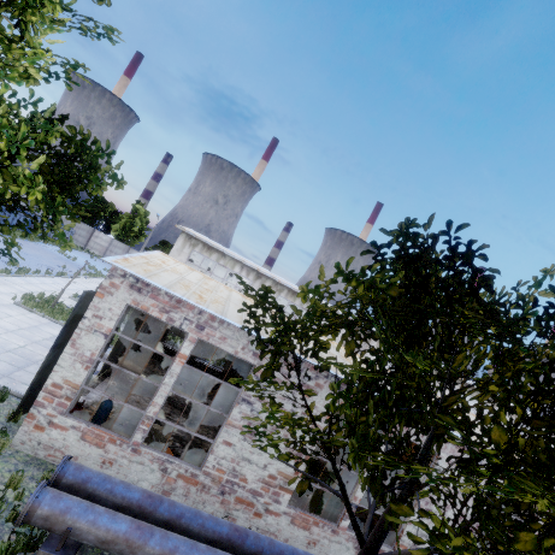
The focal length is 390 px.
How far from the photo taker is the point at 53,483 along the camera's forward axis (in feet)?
24.8

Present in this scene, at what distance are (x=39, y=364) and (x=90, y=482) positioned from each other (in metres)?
8.87

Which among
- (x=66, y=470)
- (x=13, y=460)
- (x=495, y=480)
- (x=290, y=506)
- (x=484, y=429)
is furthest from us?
(x=290, y=506)

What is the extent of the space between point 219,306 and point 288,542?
690 centimetres

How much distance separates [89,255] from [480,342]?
206ft

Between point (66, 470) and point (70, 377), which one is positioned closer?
point (66, 470)

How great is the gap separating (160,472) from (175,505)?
2209 mm

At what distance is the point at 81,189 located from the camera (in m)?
7.97

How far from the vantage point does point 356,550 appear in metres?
10.8

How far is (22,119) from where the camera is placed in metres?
6.98

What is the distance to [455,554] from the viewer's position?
4894 millimetres

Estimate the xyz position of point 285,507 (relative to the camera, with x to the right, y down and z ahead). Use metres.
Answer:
(0.26, 6.44, 10.57)

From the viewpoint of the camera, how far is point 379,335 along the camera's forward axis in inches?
146

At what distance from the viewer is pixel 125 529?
6.89 metres

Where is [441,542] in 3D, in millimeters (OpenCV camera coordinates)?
(1690, 2731, 3761)

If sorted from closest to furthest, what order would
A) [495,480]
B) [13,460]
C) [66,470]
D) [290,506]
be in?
[495,480] → [66,470] → [13,460] → [290,506]

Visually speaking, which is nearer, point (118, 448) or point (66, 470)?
point (66, 470)

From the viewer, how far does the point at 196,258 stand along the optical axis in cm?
4813

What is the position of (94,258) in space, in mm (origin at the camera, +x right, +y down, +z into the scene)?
(-26819, -2687, 59372)

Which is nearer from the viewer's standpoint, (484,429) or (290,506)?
(484,429)

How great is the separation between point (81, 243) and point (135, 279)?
193 ft

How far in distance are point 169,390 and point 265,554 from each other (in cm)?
443

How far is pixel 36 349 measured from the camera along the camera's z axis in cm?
1616
